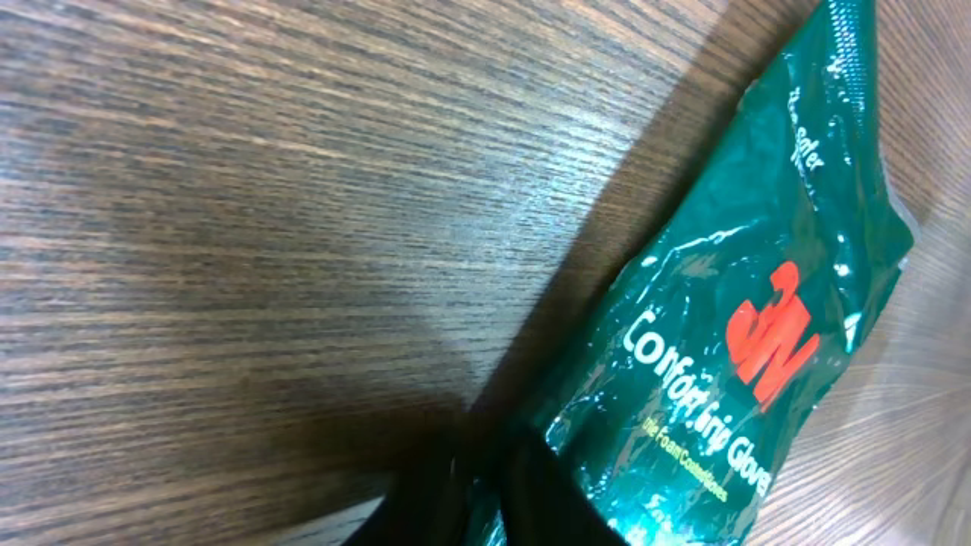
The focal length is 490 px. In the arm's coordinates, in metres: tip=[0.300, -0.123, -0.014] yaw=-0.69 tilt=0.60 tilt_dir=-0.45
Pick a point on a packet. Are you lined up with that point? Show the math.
Packet: at (695, 372)
Going straight down, the gripper lands at: (465, 431)
Gap right in the picture ≈ 0.056 m
Gap up in the picture ≈ 0.004 m
Picture right, in the arm's axes = (cos(yaw), sin(yaw)) = (cos(-0.69), sin(-0.69)) = (0.771, -0.637)
Picture up, in the arm's axes = (-sin(yaw), cos(yaw)) = (0.637, 0.771)
Move = gap right × picture right + gap up × picture up = 0.056 × (0.771, -0.637) + 0.004 × (0.637, 0.771) = (0.046, -0.033) m
New position = tip + move = (0.300, -0.123) + (0.046, -0.033) = (0.346, -0.156) m
Length of the move = √(0.046² + (-0.033)²) = 0.057 m
Lined up (within 0.02 m)? 0.057 ≥ 0.02, so no
